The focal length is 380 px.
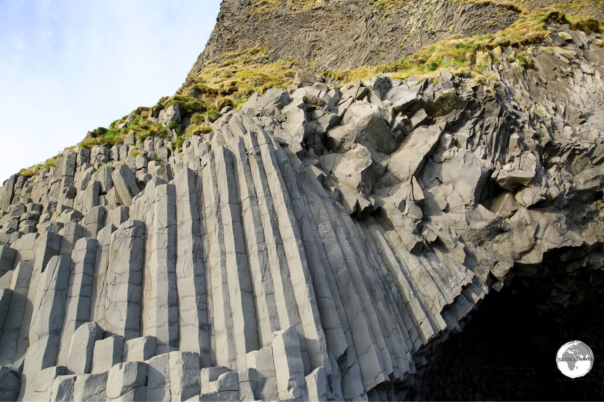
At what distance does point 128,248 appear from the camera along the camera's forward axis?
1015cm

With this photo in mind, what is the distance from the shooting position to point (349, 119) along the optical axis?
17000mm

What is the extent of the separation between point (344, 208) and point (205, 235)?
16.8ft

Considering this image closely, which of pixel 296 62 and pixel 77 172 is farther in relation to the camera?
pixel 296 62

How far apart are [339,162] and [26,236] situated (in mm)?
11019

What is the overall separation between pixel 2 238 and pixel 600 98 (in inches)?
1227

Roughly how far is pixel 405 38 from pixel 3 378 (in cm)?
4045

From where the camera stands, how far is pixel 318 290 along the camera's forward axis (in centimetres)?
973

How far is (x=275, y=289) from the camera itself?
9.36m

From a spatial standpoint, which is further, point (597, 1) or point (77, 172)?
point (597, 1)

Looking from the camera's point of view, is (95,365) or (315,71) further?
(315,71)

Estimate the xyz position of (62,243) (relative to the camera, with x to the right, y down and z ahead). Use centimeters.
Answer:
(-689, 123, 1083)

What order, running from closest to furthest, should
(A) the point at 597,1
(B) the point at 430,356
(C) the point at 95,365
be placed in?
(C) the point at 95,365 → (B) the point at 430,356 → (A) the point at 597,1

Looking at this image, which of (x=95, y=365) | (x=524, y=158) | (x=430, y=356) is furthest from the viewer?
(x=524, y=158)

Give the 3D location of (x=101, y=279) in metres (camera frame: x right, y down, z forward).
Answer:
(-5.22, 2.04, 9.79)

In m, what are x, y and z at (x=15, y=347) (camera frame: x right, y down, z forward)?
(-6.77, 3.47, 8.91)

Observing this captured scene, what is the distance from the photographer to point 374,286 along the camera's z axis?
1102 centimetres

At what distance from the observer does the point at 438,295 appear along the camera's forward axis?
12.3m

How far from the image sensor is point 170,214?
35.2ft

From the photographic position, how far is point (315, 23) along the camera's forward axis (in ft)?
165

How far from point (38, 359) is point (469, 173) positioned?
15.9 m

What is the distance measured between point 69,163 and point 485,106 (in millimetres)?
21442

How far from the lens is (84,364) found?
800 cm
